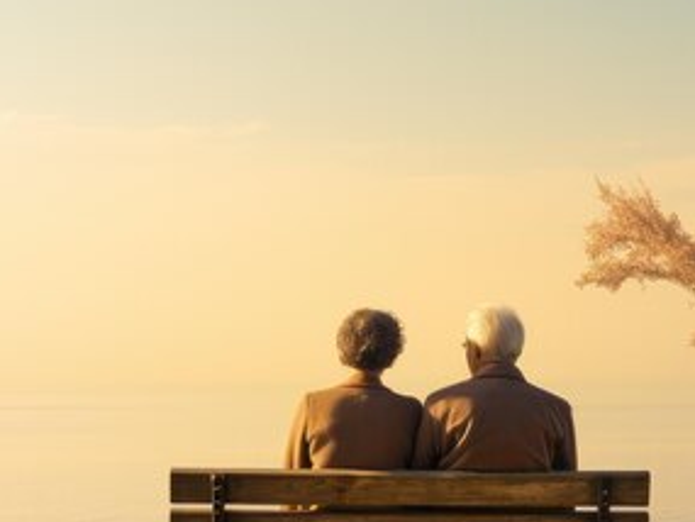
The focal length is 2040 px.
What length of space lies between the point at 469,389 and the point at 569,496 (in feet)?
2.95

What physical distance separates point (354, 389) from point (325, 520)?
2.73 feet

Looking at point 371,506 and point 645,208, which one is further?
point 645,208

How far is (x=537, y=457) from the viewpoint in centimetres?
1202

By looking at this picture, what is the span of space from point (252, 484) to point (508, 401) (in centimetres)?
158

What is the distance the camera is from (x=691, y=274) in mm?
23997

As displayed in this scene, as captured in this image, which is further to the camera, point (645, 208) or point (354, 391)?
point (645, 208)

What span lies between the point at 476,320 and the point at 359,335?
29.2 inches

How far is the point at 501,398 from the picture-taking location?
12.0 m

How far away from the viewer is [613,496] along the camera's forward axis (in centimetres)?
1173

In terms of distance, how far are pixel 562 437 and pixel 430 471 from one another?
2.93ft

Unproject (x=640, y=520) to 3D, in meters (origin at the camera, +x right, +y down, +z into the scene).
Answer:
(1.70, 1.51, 11.78)

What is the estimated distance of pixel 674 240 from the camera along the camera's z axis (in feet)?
78.9

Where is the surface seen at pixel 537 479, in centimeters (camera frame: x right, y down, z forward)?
(109, 125, 1166)

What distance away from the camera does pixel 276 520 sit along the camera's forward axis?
11.8 m

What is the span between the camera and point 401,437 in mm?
12050

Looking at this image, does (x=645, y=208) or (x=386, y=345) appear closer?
(x=386, y=345)

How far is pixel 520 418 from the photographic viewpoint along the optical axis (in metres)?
12.0

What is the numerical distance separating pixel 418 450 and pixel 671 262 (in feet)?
41.1

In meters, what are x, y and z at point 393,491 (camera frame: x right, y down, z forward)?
(0.26, 1.31, 11.65)

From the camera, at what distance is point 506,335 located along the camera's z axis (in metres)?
12.2
